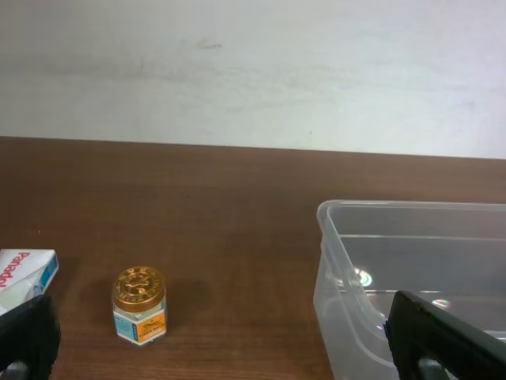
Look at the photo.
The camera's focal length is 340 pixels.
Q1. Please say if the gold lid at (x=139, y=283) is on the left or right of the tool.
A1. left

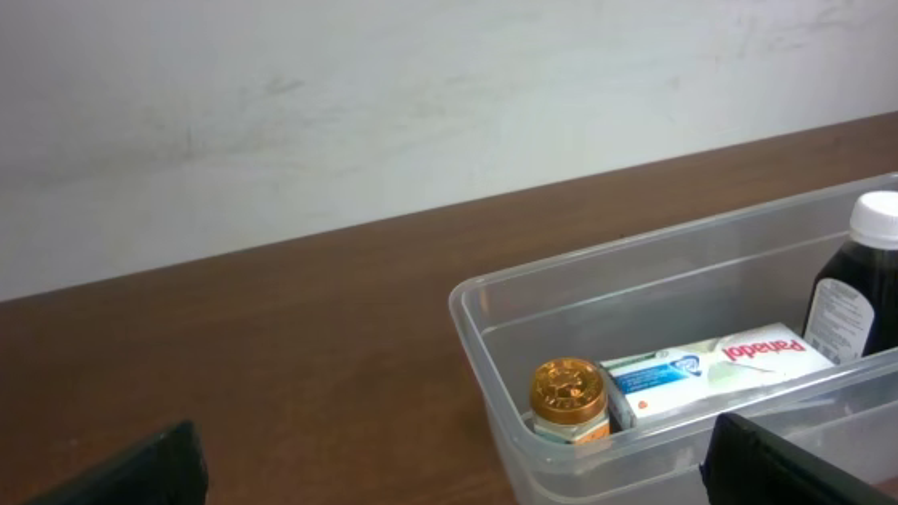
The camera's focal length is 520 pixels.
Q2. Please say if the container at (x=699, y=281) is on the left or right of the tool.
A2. right

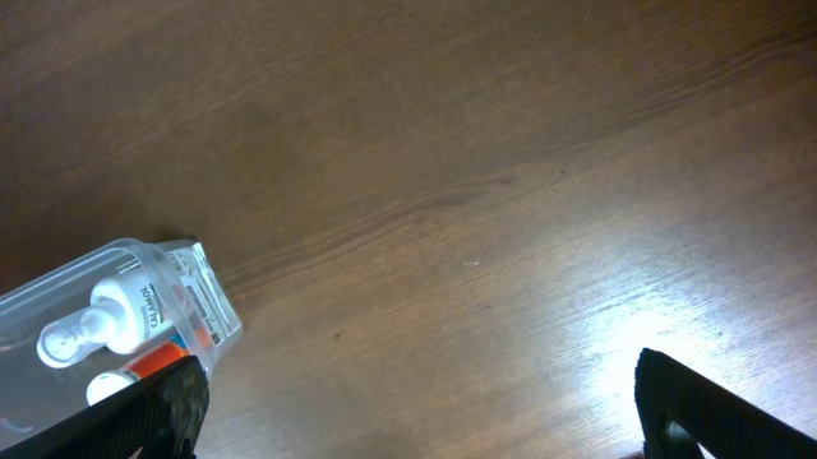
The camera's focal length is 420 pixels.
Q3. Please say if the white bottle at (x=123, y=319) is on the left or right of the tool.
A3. left

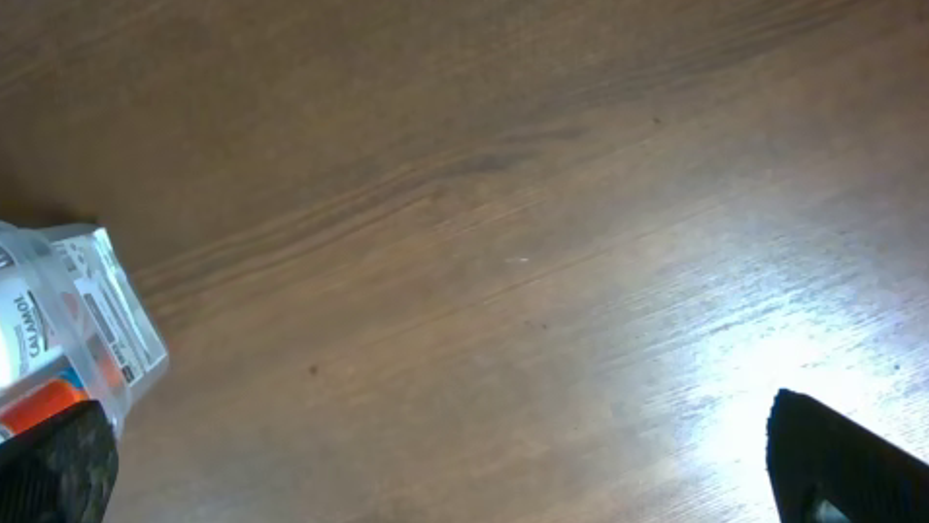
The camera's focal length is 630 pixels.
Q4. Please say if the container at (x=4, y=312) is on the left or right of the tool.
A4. left

